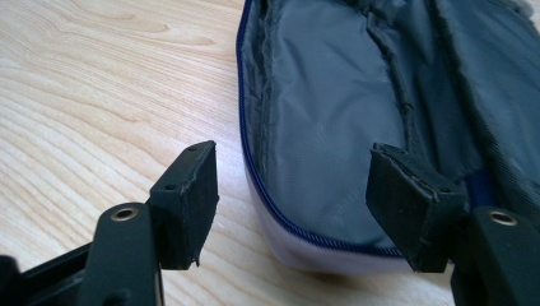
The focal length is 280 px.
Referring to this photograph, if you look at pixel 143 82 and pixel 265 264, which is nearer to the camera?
pixel 265 264

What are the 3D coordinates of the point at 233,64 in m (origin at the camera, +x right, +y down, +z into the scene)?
(-0.028, -0.070, 0.220)

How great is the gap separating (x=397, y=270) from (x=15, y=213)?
0.710ft

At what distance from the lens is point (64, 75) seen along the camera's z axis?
0.728 ft

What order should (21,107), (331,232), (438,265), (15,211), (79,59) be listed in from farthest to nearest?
1. (79,59)
2. (21,107)
3. (15,211)
4. (331,232)
5. (438,265)

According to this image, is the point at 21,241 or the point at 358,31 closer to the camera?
the point at 21,241

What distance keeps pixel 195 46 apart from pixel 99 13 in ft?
0.38

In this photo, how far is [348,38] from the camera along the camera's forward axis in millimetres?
222

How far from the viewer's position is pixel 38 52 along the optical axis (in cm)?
23.8

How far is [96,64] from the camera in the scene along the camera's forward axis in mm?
227

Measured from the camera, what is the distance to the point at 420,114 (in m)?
0.18

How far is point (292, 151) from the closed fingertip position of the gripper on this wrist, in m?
0.06

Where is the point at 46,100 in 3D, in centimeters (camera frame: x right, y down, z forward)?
(-17.0, -4.0, 20.9)

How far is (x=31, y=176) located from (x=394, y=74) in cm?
25.5

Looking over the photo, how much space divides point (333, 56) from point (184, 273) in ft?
0.59

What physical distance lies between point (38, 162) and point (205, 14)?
180 mm

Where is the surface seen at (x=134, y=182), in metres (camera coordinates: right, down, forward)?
(-0.083, 0.019, 0.170)

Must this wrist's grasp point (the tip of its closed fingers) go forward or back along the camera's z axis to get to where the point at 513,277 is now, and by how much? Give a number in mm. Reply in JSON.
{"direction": "back", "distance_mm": 64}

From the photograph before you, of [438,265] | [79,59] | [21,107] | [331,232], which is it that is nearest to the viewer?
[438,265]

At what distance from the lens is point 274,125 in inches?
7.13

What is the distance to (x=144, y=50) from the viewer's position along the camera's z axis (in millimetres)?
234

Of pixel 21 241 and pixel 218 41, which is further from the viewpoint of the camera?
pixel 218 41

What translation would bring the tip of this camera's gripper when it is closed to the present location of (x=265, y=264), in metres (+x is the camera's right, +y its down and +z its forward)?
(-0.011, 0.051, 0.030)

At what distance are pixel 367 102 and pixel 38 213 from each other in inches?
8.56

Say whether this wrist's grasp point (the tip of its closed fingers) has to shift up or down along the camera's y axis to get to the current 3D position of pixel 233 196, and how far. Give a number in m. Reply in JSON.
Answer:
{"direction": "down", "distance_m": 0.019}

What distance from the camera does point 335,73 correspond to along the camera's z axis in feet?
0.67

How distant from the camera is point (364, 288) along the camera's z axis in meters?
0.13
